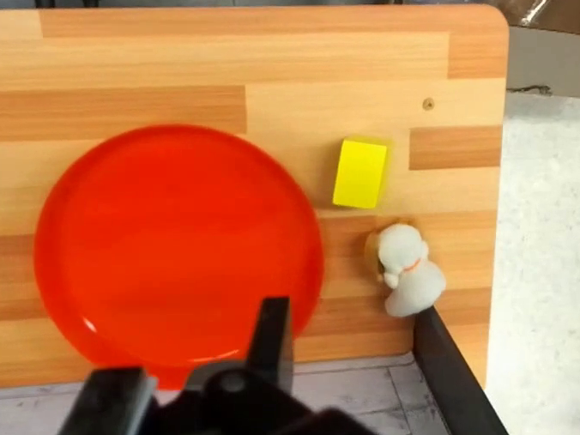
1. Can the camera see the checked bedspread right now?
no
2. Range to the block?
15.7 in
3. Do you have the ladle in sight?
no
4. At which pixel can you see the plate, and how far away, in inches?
179,237, 16.9 in
